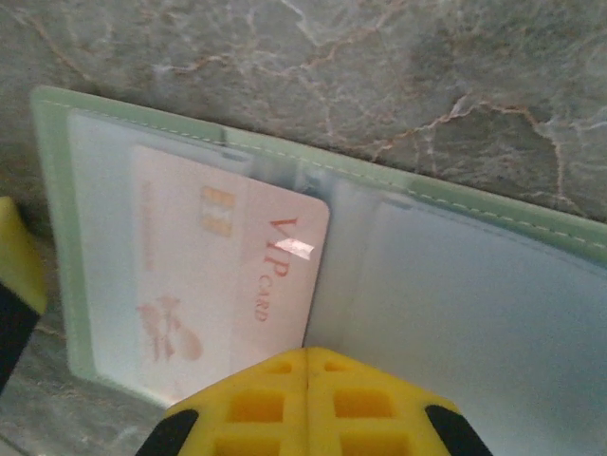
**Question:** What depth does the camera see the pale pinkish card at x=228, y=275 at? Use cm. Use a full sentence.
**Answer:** Looking through the camera, the pale pinkish card at x=228, y=275 is about 10.2 cm away.

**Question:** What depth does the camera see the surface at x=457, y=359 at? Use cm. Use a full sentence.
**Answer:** Looking through the camera, the surface at x=457, y=359 is about 8.5 cm away.

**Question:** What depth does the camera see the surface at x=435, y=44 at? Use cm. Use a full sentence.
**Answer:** Looking through the camera, the surface at x=435, y=44 is about 6.7 cm away.

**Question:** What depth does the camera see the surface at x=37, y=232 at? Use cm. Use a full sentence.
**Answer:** Looking through the camera, the surface at x=37, y=232 is about 13.5 cm away.

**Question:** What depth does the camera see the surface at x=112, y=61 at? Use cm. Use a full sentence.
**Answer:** Looking through the camera, the surface at x=112, y=61 is about 9.6 cm away.

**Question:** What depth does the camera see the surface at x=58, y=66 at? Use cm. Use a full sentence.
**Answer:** Looking through the camera, the surface at x=58, y=66 is about 10.4 cm away.

